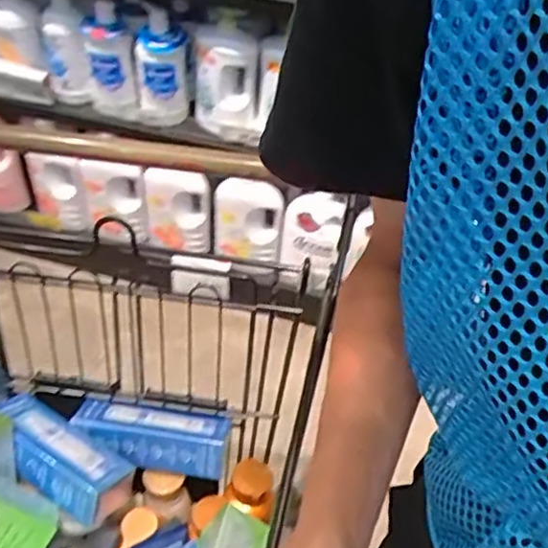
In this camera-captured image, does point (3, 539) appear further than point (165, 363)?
No

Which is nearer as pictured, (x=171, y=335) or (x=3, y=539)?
(x=3, y=539)

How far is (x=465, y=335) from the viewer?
27.2 cm

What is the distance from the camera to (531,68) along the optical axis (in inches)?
8.52

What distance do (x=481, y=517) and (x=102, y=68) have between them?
1.22m

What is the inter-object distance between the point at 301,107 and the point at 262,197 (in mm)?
1100

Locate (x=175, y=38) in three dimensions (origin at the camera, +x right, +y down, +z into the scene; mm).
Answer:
(-198, -474, 1334)

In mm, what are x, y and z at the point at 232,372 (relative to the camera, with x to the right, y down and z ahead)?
(-45, 105, 700)

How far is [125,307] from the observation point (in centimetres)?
66.8

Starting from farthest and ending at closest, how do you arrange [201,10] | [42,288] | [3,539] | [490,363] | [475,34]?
[201,10] → [42,288] → [3,539] → [490,363] → [475,34]

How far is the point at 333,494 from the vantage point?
1.110ft

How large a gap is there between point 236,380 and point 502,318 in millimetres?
484

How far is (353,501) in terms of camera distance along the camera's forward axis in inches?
13.51

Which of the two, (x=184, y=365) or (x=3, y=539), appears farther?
(x=184, y=365)

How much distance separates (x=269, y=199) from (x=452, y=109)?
3.921 ft

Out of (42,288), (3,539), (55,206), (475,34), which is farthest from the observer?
(55,206)

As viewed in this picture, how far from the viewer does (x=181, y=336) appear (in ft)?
2.21

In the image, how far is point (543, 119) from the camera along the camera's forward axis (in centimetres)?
21.8

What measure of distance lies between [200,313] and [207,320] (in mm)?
11

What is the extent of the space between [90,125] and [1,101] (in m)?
0.20

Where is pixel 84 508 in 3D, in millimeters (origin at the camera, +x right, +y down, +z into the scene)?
(-182, 225, 620)

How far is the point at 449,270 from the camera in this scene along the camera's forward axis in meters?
0.27

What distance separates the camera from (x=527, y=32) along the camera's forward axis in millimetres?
214
